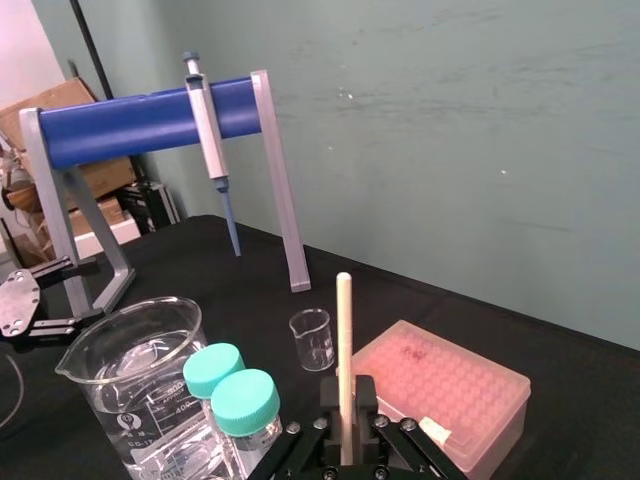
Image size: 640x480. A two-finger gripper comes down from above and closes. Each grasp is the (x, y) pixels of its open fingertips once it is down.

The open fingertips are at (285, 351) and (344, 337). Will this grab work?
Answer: Yes

